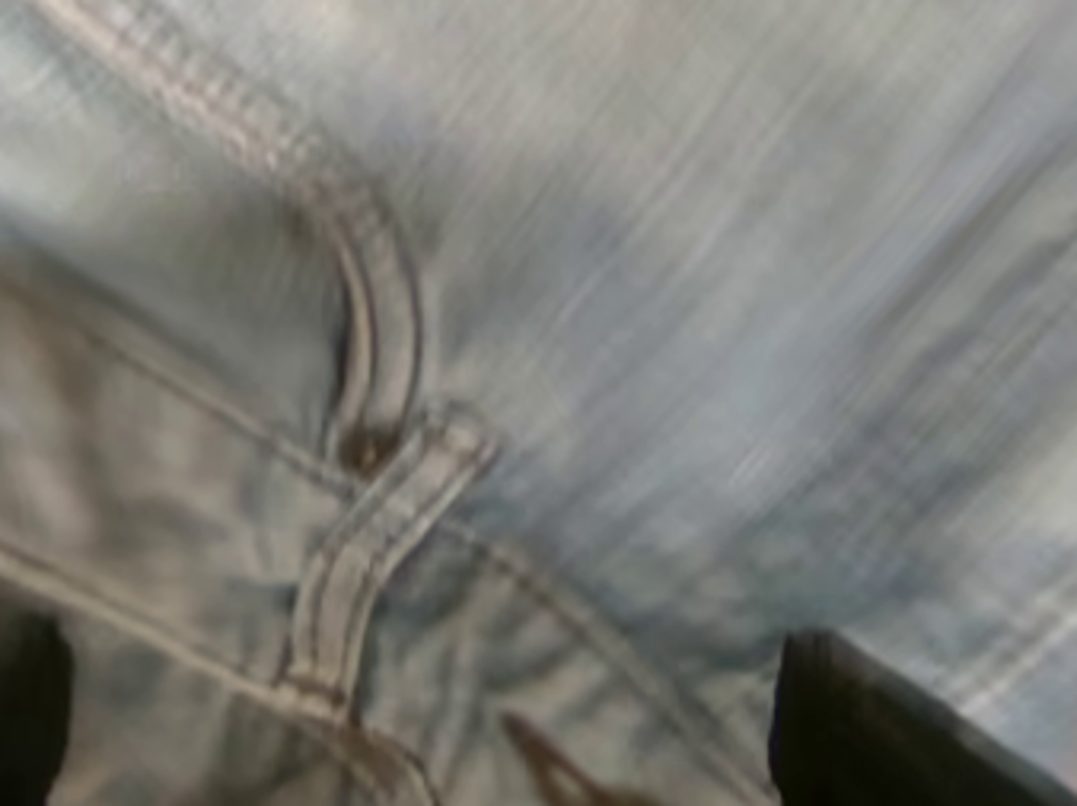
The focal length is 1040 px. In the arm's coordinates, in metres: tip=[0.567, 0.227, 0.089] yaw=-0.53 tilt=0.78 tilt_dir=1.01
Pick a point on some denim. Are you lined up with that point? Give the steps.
Denim: pixel (505, 221)
Spot straight below the gripper: (405, 661)
Gap right in the image ≈ 0.013 m
Gap up in the image ≈ 0.061 m
Image right, in the arm's axes = (cos(yaw), sin(yaw)) = (cos(-0.53), sin(-0.53)) = (0.863, -0.506)
Image up, in the arm's axes = (-sin(yaw), cos(yaw)) = (0.506, 0.863)
Move = gap right × image right + gap up × image up = 0.013 × (0.863, -0.506) + 0.061 × (0.506, 0.863) = (0.042, 0.046) m
Goal = tip + move = (0.567, 0.227) + (0.042, 0.046) = (0.609, 0.273) m
Length of the move = √(0.042² + 0.046²) = 0.062 m
Lined up (within 0.02 m)? 0.062 ≥ 0.02, so no
